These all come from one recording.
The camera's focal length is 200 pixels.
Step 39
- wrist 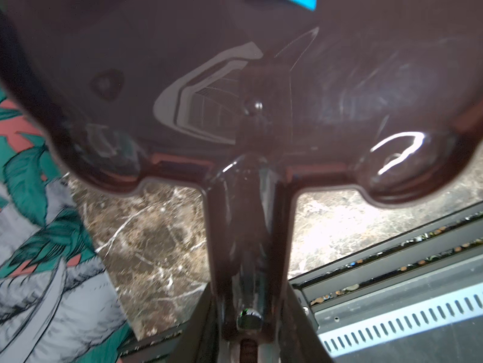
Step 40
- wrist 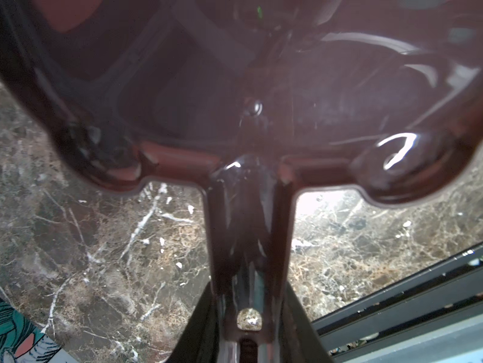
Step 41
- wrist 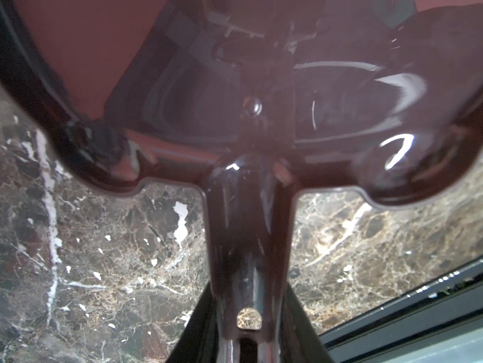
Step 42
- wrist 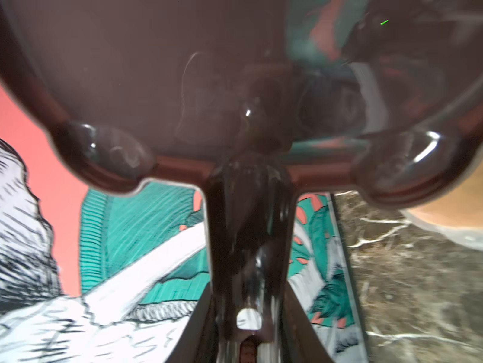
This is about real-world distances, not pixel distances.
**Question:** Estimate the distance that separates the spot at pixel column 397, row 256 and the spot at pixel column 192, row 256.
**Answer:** 39.5 cm.

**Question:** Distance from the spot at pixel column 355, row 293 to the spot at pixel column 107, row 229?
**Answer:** 53.0 cm.

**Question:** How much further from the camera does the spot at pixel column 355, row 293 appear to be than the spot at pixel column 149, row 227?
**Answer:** 10.5 cm.

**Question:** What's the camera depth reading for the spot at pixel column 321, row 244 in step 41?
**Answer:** 11.9 cm.

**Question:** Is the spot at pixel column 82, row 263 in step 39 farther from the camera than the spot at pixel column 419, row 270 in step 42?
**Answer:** Yep.

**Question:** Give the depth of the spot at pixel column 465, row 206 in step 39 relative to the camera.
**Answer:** 25.7 cm.

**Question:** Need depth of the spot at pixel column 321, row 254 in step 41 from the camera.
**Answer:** 12.3 cm.

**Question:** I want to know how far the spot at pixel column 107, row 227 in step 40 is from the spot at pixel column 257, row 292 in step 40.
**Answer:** 22.4 cm.

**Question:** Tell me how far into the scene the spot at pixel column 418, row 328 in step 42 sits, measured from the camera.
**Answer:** 35.5 cm.

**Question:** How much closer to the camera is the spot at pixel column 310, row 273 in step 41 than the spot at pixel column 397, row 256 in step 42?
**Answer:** 25.7 cm.

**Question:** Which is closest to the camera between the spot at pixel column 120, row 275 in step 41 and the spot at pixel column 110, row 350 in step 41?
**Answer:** The spot at pixel column 120, row 275 in step 41.

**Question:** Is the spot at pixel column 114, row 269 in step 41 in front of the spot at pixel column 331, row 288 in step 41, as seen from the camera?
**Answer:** Nope.

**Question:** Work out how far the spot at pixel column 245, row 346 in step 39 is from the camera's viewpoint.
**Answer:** 6.3 cm.

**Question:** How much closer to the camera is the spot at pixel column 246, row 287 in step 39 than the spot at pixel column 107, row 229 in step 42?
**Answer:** 26.7 cm.

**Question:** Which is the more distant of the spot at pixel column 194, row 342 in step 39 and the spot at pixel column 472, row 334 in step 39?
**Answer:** The spot at pixel column 472, row 334 in step 39.

